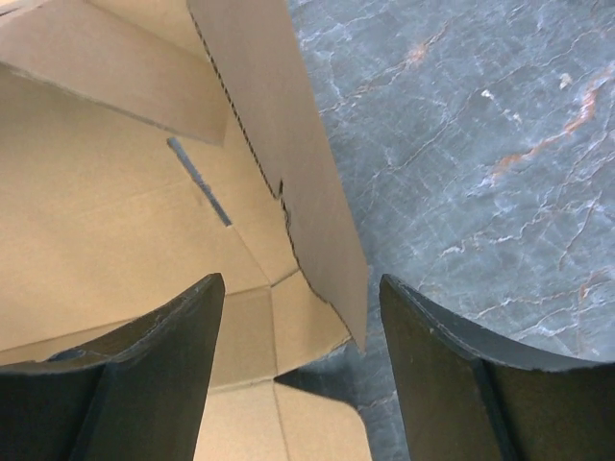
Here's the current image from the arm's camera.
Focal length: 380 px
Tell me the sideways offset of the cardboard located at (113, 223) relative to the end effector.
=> Looks like 10.3 cm left.
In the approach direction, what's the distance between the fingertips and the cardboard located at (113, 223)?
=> 5.6 cm ahead.
